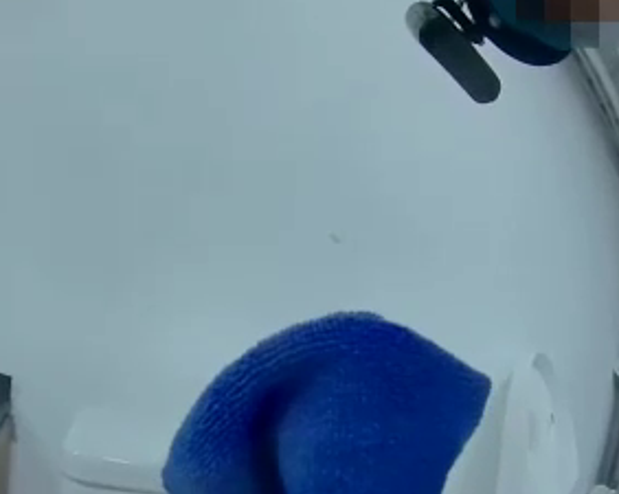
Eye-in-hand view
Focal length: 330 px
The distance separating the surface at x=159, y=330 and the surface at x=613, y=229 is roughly 223.6 cm.
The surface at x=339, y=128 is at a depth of 63.7 cm.
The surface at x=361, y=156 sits 65.1 cm from the camera.
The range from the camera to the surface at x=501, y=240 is 85.0 cm.
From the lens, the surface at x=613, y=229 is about 150.2 cm away.
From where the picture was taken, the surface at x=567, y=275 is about 107.0 cm away.
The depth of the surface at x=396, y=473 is 6.3 cm.
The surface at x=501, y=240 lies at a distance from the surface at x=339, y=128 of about 55.6 cm.
